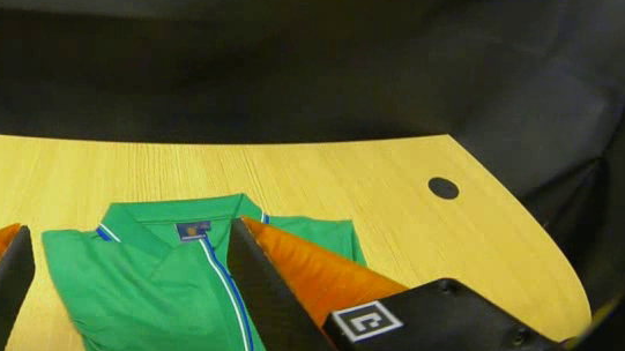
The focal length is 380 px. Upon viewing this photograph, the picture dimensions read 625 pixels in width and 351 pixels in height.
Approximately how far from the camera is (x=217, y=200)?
349 millimetres

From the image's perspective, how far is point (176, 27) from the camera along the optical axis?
12.80 inches

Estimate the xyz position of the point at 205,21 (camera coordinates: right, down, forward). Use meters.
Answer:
(-0.102, -0.177, 0.332)

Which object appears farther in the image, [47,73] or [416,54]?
[416,54]

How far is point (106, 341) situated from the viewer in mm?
205

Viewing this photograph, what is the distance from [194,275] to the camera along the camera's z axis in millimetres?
269

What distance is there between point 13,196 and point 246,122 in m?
0.287

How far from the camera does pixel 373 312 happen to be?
93 mm

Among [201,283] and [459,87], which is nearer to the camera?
[201,283]

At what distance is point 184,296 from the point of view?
252mm

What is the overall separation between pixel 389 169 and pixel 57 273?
17.21 inches

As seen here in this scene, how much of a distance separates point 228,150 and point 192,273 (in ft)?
0.664

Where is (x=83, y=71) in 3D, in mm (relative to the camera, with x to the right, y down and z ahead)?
(-238, -122, 319)

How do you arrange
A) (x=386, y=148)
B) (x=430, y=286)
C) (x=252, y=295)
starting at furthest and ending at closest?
1. (x=386, y=148)
2. (x=252, y=295)
3. (x=430, y=286)

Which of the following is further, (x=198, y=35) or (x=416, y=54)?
(x=416, y=54)

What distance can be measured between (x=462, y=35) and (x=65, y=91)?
0.559 metres

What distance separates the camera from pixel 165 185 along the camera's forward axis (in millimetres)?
353

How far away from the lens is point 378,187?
0.482 meters

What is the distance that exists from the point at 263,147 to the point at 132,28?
231 mm

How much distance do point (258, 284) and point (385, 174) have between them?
1.346 ft

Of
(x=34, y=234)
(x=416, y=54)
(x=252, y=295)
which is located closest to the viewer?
(x=252, y=295)

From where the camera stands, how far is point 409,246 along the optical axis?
15.70 inches

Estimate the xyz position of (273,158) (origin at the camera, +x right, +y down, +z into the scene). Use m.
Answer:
(-0.048, -0.023, 0.448)
